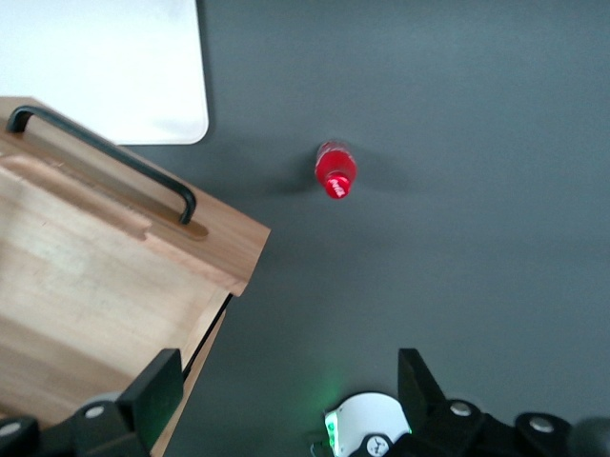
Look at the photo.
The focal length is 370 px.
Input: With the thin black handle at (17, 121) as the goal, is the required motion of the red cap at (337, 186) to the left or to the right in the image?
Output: left
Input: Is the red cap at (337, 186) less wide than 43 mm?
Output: yes
